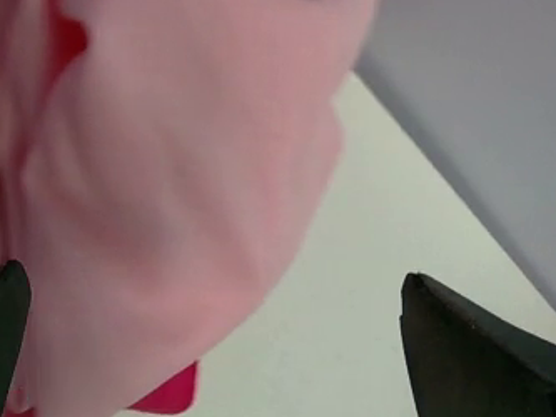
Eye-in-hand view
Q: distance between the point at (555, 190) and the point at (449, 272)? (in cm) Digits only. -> 12.8
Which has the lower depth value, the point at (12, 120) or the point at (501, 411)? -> point at (501, 411)
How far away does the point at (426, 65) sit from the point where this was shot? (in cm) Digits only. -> 39.7
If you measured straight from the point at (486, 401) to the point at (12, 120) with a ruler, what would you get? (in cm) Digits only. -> 18.7
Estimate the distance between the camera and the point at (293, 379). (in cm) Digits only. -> 44.3
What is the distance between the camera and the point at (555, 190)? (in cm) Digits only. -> 48.8
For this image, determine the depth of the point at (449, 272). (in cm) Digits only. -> 58.2
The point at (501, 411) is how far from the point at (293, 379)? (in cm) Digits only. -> 35.9
